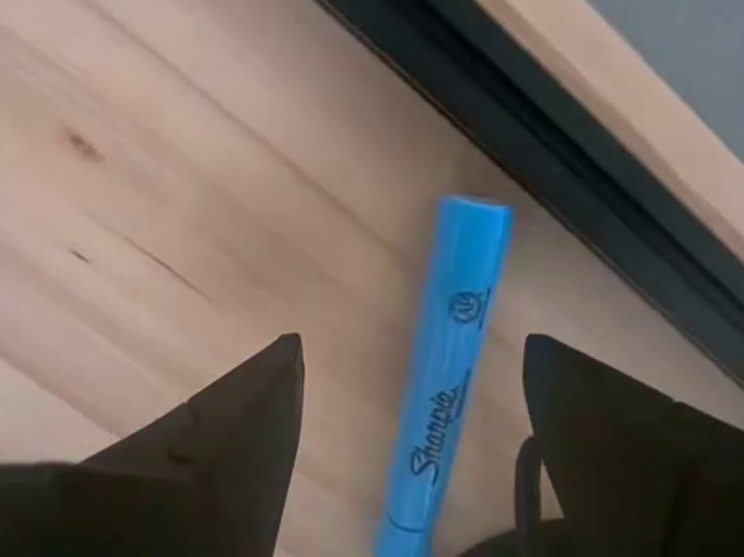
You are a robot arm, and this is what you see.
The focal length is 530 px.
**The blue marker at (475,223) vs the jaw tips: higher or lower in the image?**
In the image, the blue marker at (475,223) appears higher than the jaw tips.

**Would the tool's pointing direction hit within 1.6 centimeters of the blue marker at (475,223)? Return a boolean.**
false

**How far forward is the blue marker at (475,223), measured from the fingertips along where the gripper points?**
0.023 meters in the pointing direction.

